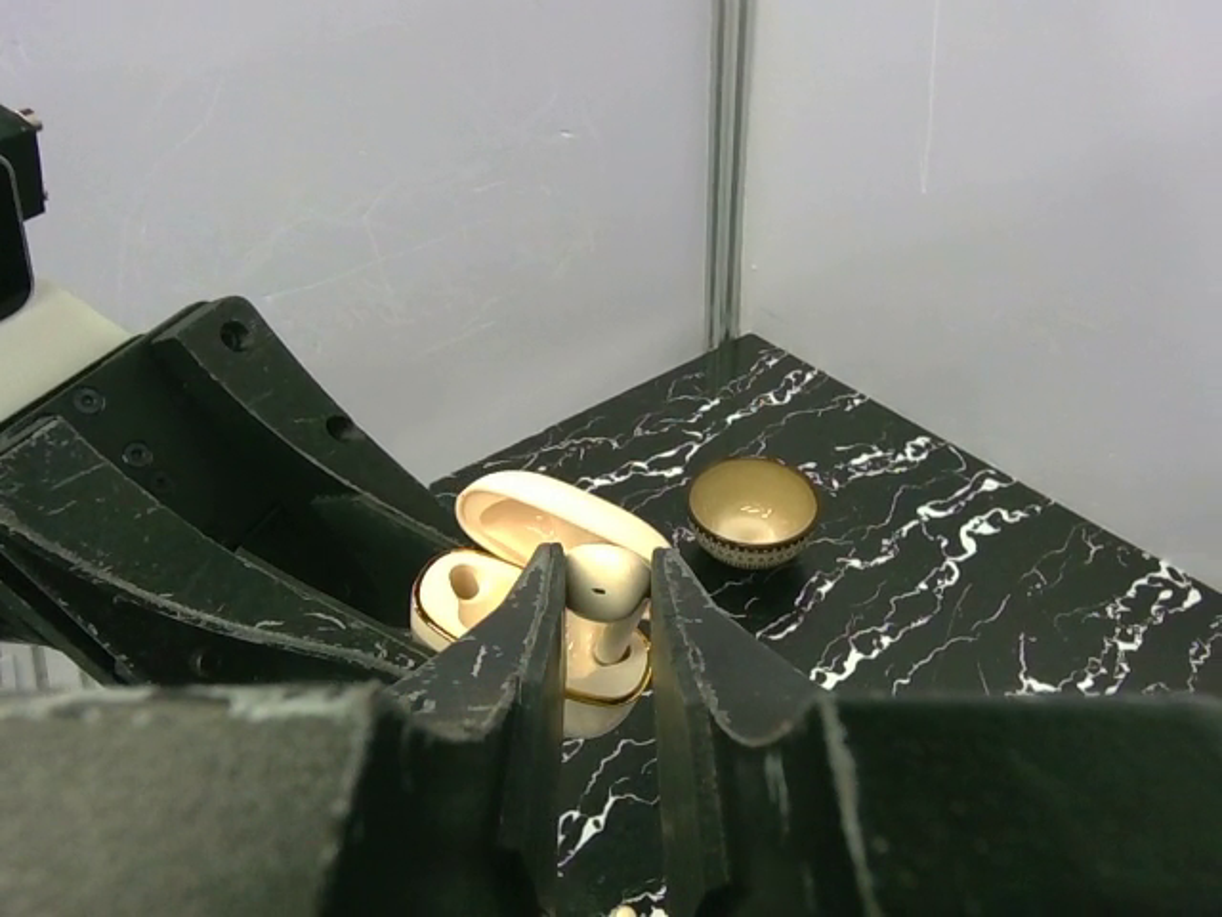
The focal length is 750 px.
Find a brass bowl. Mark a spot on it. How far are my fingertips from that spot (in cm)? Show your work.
Where the fingertips would meet: pixel (609, 564), depth: about 14.9 cm
Brass bowl: pixel (753, 507), depth: about 65.2 cm
Forward = object depth - fingertip depth = 65.2 - 14.9 = 50.3 cm
Right of the fingertips: about 11.9 cm
Down from the fingertips: about 1.6 cm
Straight-line distance = sqrt(forward^2 + right^2 + down^2) = sqrt(50.3^2 + 11.9^2 + 1.6^2) = 51.7 cm
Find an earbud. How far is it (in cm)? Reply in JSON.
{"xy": [604, 574], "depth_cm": 14.3}
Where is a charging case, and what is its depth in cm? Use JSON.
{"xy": [516, 511], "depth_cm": 16.3}
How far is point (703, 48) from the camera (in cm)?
72.7
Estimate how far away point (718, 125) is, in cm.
77.6
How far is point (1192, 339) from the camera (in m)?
0.533
